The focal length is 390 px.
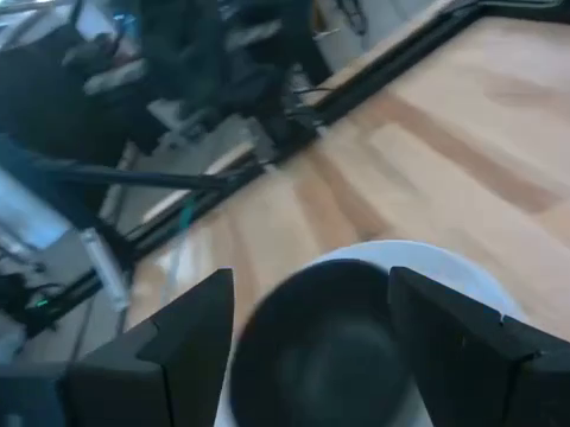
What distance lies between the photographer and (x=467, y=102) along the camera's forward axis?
48.7cm

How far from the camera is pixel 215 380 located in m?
0.085

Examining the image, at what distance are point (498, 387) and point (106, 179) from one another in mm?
644

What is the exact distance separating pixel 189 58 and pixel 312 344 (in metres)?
0.261

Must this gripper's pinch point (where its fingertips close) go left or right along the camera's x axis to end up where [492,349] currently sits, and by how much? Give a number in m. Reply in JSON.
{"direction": "right", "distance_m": 0.026}

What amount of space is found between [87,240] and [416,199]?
530mm

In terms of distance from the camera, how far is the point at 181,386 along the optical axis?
0.064 m

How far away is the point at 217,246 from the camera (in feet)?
1.924

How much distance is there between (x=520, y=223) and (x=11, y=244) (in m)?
4.276

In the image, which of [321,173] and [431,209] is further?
[321,173]

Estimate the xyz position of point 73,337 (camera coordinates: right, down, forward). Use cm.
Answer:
(-128.3, 75.0, 228.6)

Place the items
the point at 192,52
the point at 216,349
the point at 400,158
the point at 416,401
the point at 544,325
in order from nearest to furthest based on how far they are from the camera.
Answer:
the point at 216,349 < the point at 416,401 < the point at 544,325 < the point at 192,52 < the point at 400,158

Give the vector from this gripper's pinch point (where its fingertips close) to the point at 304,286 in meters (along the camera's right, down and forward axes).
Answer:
(0.008, 0.041, 0.211)

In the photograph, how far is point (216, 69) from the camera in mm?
330

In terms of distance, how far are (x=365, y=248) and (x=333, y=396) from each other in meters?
0.141

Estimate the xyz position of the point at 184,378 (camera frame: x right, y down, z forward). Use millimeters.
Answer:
(-17, 28, 65)

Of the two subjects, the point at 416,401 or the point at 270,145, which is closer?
the point at 416,401

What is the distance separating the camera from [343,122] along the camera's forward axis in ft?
2.076

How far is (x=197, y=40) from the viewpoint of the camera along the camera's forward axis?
0.324 m

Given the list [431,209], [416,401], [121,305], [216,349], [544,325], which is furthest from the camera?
[121,305]

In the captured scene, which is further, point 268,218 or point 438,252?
point 268,218

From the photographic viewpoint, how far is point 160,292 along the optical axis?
0.587m

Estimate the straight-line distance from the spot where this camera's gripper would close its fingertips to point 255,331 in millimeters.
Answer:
223

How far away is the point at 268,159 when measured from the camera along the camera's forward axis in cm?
64.1

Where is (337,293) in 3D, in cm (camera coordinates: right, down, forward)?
(4.3, 6.5, 31.6)

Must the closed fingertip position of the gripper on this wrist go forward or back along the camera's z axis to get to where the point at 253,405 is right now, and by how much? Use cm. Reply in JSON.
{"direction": "forward", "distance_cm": 17.0}

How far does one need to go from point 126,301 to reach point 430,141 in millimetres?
513
